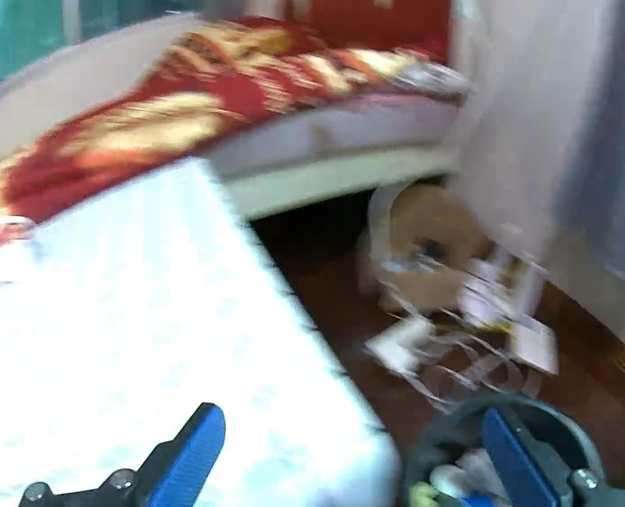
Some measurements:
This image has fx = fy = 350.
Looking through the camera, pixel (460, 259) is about 81.6 cm away.
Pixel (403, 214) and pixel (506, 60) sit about 54.2 cm from each other.
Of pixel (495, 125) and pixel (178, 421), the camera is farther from pixel (495, 125).
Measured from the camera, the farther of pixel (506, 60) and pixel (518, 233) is pixel (518, 233).
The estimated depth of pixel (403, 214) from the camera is 97.7 cm.
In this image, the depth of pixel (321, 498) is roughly 13.4 cm.
